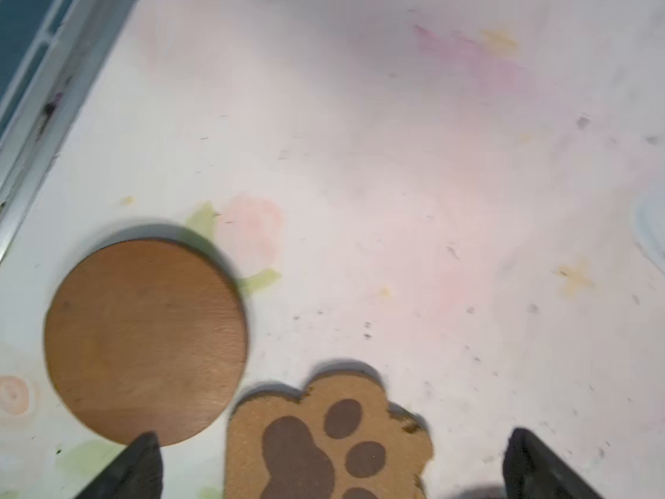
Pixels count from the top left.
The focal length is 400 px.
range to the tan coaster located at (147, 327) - 22.1 cm
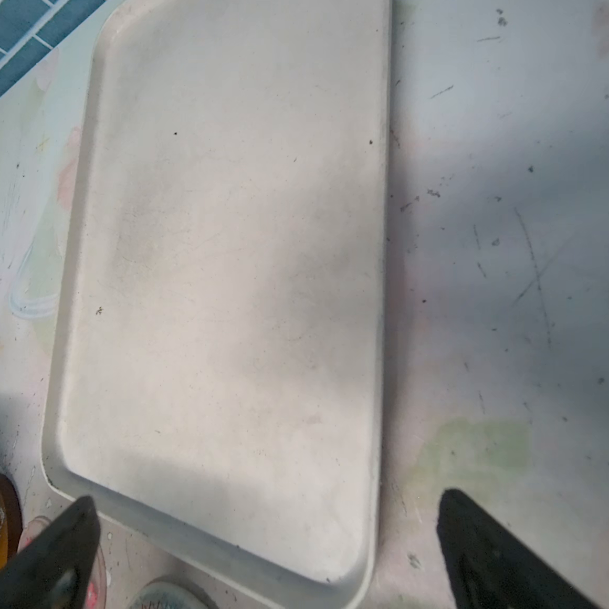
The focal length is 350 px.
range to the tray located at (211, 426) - 20.5 cm
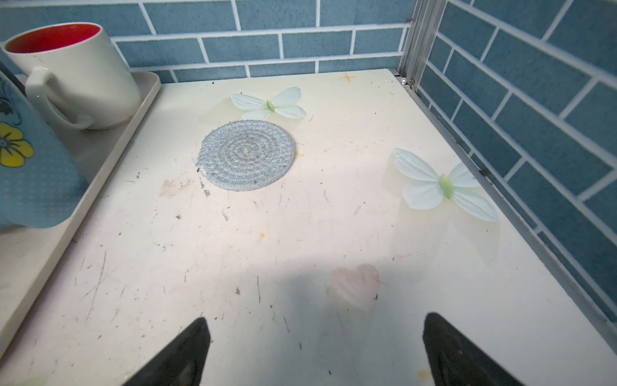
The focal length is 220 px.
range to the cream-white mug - 22.9 cm
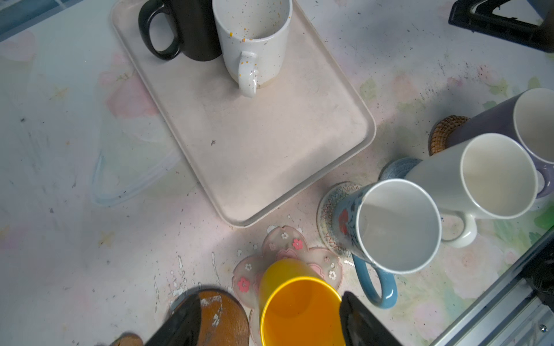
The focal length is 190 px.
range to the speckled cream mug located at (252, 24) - 26.0 cm
